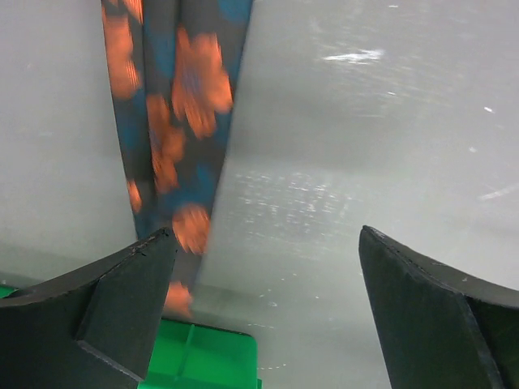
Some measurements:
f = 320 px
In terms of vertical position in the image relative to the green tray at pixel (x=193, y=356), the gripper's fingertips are further up.
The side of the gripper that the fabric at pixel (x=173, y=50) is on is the left.
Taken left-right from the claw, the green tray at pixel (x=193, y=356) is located 47 millimetres left.
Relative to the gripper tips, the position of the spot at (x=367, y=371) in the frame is lower.
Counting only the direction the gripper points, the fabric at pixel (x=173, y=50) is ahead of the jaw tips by 68 millimetres.
